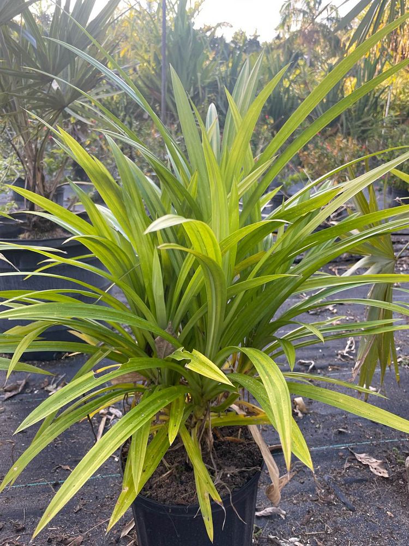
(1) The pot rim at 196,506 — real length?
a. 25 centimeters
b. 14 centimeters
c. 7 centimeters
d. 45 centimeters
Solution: a.
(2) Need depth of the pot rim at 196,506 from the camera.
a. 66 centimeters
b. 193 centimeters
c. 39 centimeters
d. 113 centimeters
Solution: d.
